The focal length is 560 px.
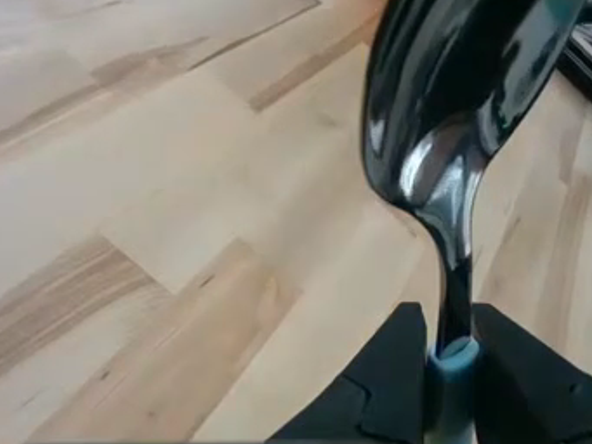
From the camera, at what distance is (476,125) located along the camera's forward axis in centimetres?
9.2

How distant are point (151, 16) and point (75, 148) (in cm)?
11.6

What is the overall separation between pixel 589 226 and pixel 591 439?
47.2 centimetres

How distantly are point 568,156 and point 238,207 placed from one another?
14.82 inches

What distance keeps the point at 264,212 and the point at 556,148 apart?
351mm

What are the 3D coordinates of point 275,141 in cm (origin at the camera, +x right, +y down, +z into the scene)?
(-1.1, -4.7, 33.9)

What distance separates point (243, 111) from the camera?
34.0 centimetres

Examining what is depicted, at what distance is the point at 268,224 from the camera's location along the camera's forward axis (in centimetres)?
30.1

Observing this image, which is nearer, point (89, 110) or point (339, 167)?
point (89, 110)

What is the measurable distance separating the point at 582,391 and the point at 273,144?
284 mm

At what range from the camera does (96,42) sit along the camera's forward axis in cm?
31.7

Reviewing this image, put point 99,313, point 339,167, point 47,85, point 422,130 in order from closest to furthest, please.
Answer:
point 422,130 < point 99,313 < point 47,85 < point 339,167

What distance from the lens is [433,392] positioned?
87 mm

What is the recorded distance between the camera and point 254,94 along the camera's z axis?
1.157ft

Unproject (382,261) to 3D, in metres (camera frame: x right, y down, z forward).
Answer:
(0.051, 0.023, 0.325)

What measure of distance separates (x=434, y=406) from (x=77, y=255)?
0.636 feet

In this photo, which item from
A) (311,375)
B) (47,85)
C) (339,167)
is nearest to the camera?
(311,375)

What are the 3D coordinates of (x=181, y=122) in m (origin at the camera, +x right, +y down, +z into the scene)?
(-0.059, -0.053, 0.313)

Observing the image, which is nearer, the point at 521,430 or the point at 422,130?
the point at 521,430

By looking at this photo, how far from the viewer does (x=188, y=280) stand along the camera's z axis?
262mm

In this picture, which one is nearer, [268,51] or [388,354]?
[388,354]

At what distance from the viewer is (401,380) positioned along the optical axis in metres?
0.071

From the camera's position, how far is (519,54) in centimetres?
8.9
